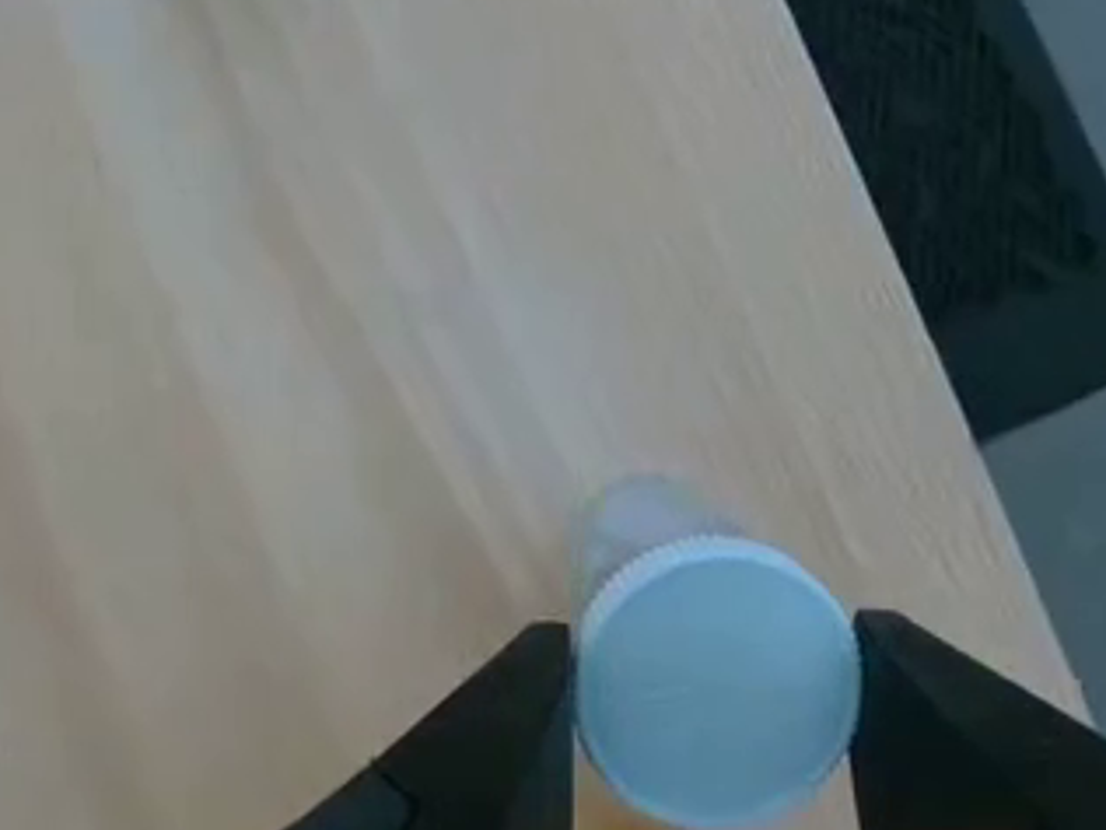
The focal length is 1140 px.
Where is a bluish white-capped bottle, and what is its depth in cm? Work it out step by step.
Pixel: (722, 681)
Endpoints: (575, 654), (855, 654)
Size in pixels = 855 - 575 = 280 px
Actual size: about 2.5 cm
Distance = focal length * actual size / size in pixels = 1140 * 2.5 / 280 = 10.2 cm
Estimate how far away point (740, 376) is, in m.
0.195
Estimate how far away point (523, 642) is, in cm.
9.9
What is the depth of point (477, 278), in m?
0.194
